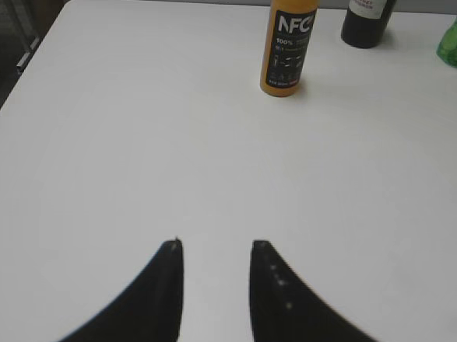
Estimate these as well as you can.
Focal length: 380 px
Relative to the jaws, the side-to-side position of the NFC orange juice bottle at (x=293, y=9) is 9 centimeters to the right.
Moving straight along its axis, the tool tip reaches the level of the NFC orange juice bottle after 35 centimeters.
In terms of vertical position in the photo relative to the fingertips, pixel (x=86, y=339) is further down.
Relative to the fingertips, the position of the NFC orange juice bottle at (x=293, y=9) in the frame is higher.
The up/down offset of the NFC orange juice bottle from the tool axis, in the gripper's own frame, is 9 centimeters up.
